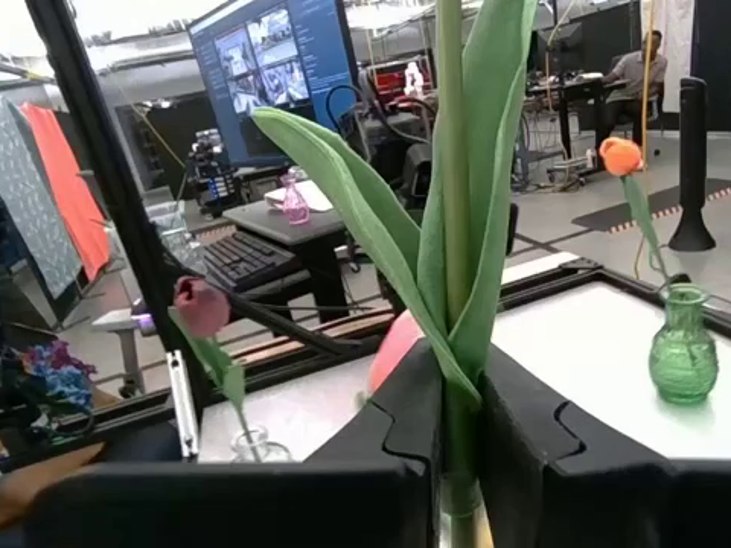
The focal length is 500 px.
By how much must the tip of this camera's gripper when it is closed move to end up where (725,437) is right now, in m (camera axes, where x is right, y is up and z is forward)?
(0.363, -0.155, 0.378)

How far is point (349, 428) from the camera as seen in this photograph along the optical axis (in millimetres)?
65

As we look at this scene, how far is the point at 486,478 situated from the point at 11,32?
5.500 m

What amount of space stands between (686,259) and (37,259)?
4509mm

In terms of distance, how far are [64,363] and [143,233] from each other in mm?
767

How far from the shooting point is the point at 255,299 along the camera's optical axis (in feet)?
3.426

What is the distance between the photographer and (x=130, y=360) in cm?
153.9

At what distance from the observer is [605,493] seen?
41mm

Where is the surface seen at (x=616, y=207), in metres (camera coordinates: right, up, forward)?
(2.084, 0.551, 3.913)

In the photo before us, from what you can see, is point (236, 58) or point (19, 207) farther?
point (19, 207)

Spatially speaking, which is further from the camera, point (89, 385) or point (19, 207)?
point (19, 207)

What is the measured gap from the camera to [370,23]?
15.872 ft

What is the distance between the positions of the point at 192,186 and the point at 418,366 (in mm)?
5004

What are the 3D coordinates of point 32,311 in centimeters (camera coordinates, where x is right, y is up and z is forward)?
(-88.1, -10.0, 137.1)

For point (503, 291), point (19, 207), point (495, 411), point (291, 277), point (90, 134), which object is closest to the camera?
point (495, 411)

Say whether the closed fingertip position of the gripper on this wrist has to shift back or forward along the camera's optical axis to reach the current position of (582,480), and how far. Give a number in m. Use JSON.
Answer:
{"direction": "back", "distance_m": 0.061}

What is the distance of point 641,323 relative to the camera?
28.64 inches

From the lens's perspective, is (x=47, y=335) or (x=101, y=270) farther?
(x=101, y=270)

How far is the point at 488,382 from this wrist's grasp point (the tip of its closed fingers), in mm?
27

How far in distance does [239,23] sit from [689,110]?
273.2 centimetres

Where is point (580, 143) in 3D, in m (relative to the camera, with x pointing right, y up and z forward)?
(2.235, 1.349, 4.910)

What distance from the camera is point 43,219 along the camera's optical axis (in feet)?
13.501

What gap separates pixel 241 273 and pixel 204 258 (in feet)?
0.758

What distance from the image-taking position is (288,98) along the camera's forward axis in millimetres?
1200

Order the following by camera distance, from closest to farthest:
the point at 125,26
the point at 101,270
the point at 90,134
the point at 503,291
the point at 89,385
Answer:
1. the point at 90,134
2. the point at 503,291
3. the point at 89,385
4. the point at 125,26
5. the point at 101,270

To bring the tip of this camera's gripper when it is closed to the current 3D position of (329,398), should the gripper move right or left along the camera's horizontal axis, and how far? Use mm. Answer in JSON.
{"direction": "left", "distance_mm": 71}

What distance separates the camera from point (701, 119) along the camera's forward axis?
9.053ft
